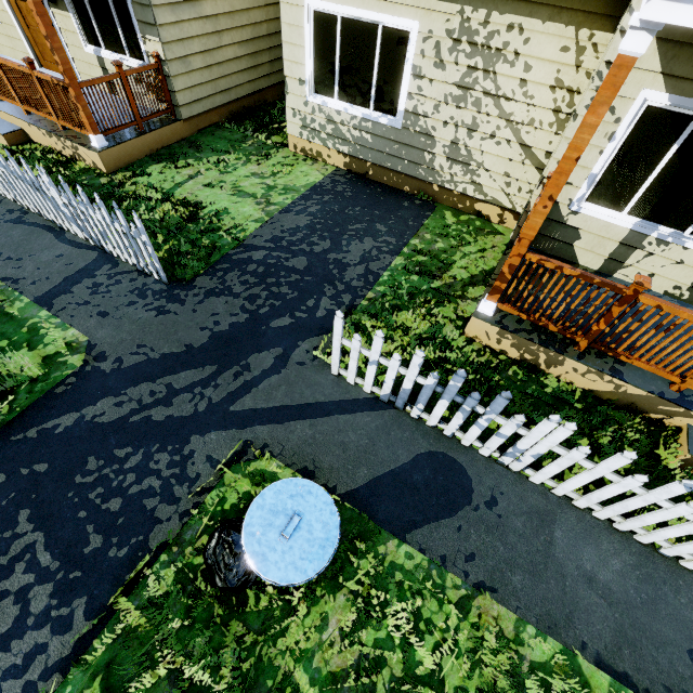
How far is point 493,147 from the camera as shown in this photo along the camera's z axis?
5.57m

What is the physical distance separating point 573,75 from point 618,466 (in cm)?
492

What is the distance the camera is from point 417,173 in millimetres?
6477

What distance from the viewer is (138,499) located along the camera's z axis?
130 inches

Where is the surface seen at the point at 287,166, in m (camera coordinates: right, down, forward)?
(-1.22, -3.74, 7.18)

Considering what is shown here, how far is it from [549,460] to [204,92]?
9351 millimetres

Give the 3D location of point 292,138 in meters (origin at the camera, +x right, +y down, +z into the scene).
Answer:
(-1.14, -4.42, 7.34)

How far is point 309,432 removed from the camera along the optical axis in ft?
12.5

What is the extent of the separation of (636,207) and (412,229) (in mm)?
3069

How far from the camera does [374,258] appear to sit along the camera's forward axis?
18.3 feet

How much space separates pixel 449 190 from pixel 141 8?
633cm

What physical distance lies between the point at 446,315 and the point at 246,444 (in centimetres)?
316

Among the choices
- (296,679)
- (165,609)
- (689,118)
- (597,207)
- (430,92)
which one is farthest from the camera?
(430,92)

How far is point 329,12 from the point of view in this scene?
5504 millimetres

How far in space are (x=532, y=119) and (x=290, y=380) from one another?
5135 mm

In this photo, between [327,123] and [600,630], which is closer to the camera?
[600,630]

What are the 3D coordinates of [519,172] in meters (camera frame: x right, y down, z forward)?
(2.80, -2.82, 5.62)

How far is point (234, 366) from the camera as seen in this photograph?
4262 millimetres

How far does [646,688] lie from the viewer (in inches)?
108

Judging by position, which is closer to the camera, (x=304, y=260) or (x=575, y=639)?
(x=575, y=639)

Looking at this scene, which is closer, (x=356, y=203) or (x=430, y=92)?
(x=430, y=92)

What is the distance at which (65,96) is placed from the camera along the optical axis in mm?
5980

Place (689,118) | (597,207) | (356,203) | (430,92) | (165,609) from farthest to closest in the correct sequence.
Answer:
(356,203), (430,92), (597,207), (689,118), (165,609)
